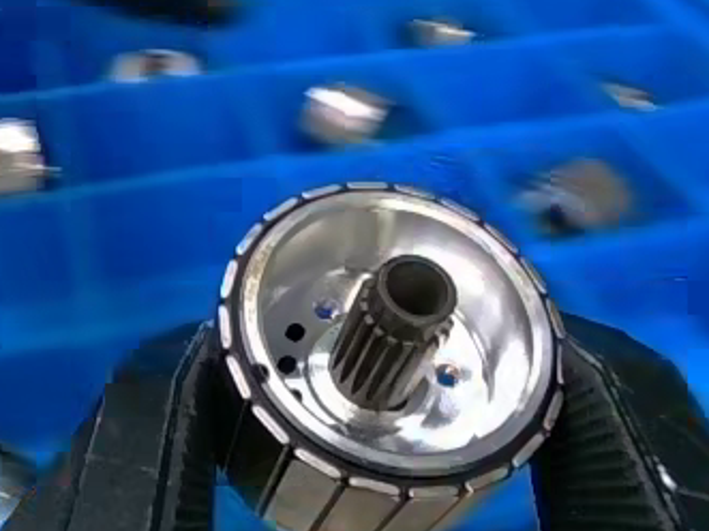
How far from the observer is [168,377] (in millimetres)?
80

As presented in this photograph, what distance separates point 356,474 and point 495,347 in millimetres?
21

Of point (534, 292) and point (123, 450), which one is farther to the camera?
point (534, 292)

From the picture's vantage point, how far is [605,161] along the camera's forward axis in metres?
0.25

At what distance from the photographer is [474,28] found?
0.32 metres

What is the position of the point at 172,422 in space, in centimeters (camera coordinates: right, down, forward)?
(-1.6, 1.4, 7.4)

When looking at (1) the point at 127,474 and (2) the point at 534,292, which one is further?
(2) the point at 534,292

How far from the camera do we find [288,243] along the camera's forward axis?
0.09 m

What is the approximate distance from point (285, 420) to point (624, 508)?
0.03 metres

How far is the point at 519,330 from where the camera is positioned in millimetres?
90

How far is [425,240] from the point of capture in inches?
3.83

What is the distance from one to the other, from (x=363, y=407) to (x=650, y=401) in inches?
1.04

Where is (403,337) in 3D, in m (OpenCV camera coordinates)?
(0.004, 0.007, 0.079)

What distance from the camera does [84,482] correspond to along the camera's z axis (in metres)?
0.07

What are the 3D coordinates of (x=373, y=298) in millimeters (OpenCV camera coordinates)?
(2, 3, 80)

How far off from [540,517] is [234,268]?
1.66 inches

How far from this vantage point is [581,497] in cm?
8.2

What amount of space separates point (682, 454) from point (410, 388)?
0.082 ft

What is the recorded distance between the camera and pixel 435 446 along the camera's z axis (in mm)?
84
